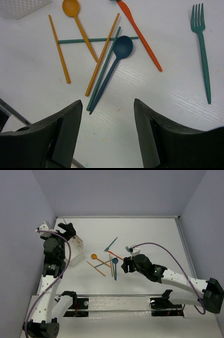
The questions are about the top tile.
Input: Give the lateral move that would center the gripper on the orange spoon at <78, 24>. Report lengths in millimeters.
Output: Looks like 70 mm to the left.
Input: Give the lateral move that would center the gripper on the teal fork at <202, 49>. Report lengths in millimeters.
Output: Looks like 165 mm to the right.
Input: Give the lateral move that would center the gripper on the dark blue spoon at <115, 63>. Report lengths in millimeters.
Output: Looks like 11 mm to the right.
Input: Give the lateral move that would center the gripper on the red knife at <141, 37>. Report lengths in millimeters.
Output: Looks like 63 mm to the right.
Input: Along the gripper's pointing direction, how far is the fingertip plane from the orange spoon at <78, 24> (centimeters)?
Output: Roughly 22.2 cm.
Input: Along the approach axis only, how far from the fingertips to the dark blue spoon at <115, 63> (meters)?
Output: About 0.133 m, forward only.
